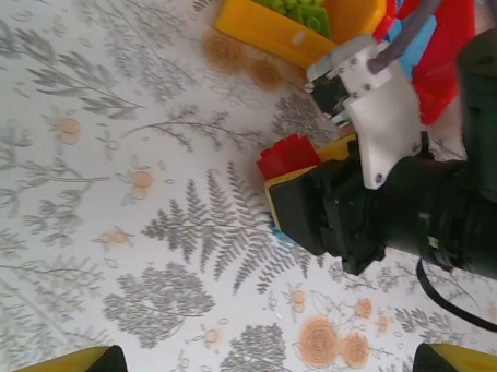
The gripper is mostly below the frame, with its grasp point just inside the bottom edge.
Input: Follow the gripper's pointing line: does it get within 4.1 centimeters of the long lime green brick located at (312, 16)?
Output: no
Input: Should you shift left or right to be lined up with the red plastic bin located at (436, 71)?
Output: Easy: right.
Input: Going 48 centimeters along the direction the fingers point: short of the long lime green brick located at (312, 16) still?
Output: no
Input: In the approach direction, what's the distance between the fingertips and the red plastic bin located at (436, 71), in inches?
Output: Around 14.7 inches to go.
